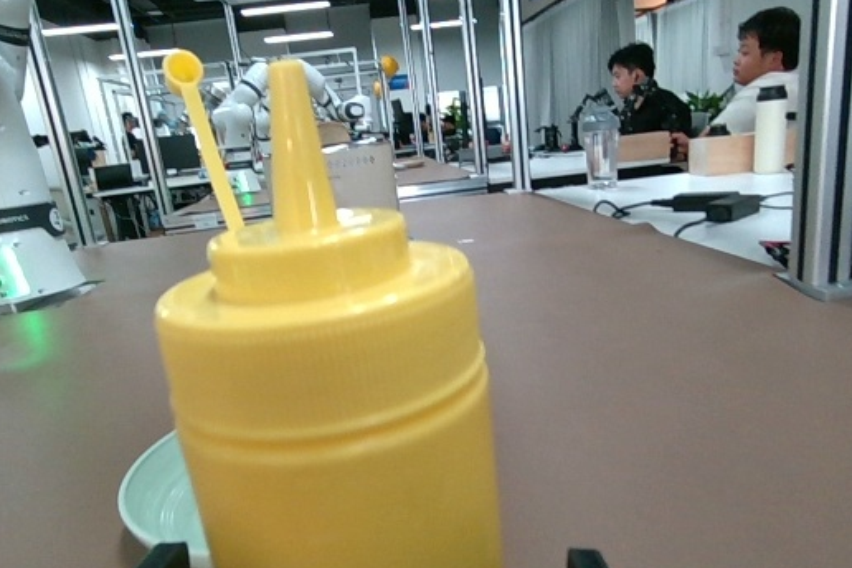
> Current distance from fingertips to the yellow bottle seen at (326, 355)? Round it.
0.09 meters
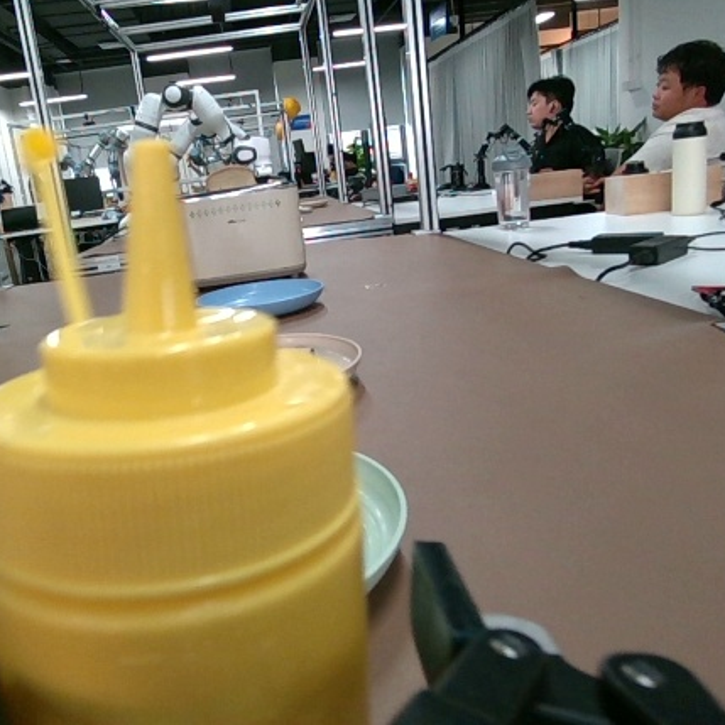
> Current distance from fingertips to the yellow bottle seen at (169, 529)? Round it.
0.08 meters
